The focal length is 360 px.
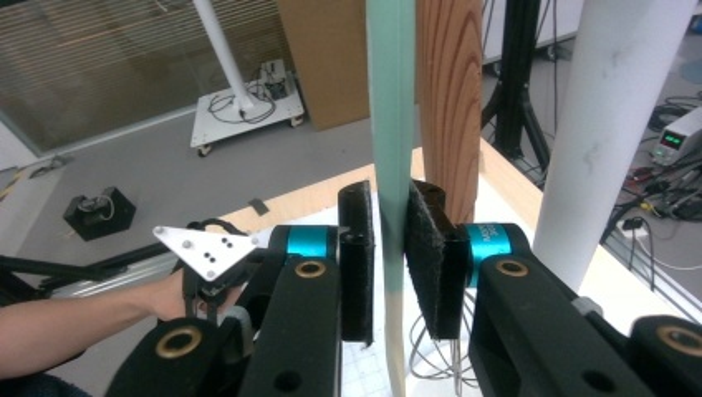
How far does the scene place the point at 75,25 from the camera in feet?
6.710

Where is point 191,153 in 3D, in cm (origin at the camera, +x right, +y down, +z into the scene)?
(-94.1, -26.1, 210.6)

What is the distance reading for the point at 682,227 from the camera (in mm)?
1160

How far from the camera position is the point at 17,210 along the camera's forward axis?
6.661 feet

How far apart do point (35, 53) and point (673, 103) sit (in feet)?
11.015

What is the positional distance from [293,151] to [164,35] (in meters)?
1.161

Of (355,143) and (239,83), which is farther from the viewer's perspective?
(239,83)

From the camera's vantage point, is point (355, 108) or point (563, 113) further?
point (355, 108)

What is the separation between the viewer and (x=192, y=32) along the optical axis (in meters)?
2.216

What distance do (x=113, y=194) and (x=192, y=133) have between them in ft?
1.998

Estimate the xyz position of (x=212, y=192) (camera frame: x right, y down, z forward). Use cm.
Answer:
(-68.9, -2.3, 178.6)

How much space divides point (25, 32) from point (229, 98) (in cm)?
111.9

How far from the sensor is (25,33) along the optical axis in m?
2.014

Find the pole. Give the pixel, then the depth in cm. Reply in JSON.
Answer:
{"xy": [613, 124], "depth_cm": 8.2}

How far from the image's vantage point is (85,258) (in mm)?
1617

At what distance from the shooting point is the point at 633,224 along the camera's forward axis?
1163 mm

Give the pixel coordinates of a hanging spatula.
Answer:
(391,100)

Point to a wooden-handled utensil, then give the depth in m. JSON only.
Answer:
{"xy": [449, 91], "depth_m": 0.100}

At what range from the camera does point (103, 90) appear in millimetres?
2292

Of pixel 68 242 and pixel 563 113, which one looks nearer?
pixel 563 113
